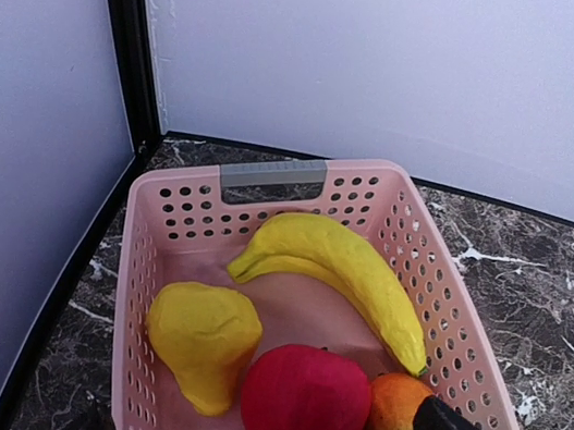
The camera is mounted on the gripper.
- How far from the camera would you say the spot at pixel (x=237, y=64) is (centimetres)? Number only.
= 38.2
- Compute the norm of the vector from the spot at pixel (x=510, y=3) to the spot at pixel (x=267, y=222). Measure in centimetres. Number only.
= 31.0
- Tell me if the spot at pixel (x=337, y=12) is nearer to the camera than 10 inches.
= No
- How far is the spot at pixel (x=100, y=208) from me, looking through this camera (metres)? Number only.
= 0.388
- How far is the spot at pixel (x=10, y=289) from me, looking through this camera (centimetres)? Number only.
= 24.7
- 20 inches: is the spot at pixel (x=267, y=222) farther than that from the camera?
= No
